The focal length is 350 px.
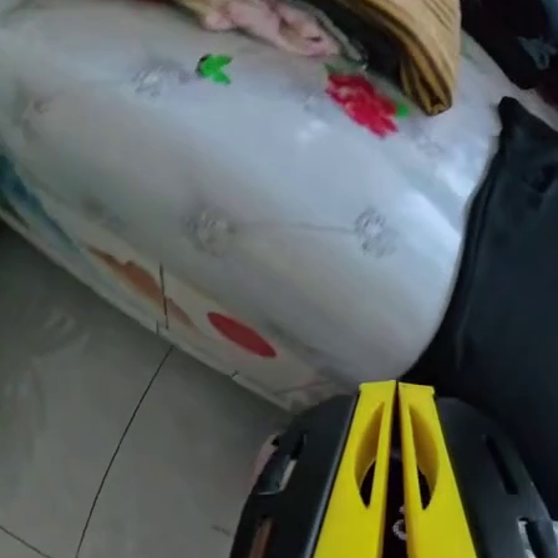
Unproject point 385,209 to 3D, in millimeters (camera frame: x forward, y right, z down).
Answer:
(294, 87, -62)

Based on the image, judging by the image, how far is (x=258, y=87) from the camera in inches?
11.74

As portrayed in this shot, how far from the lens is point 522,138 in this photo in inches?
17.36

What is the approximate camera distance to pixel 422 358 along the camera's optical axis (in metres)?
0.278

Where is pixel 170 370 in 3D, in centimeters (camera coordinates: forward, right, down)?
(110.4, -35.7, 26.7)

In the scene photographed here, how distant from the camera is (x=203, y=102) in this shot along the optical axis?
10.86 inches

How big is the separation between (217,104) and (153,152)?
60mm

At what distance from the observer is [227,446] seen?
3.453 feet

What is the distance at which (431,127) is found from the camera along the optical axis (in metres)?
0.374

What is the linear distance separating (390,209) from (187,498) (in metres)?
1.059

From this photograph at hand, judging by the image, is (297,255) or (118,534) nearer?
(297,255)

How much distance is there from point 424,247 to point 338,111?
15.3cm

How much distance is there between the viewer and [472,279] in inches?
11.66

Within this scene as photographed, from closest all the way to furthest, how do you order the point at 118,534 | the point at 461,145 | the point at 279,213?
the point at 279,213 → the point at 461,145 → the point at 118,534

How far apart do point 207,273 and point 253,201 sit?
8.3cm

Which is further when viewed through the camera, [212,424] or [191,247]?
[212,424]

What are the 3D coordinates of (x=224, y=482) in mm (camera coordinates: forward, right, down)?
(1006, -209, 617)

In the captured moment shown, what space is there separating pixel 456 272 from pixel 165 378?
999mm

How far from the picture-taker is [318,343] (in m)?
0.312

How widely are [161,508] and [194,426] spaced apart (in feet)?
0.922

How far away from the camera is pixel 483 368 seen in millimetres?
276

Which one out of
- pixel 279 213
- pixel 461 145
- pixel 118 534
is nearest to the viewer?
pixel 279 213

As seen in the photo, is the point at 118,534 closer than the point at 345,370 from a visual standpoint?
No
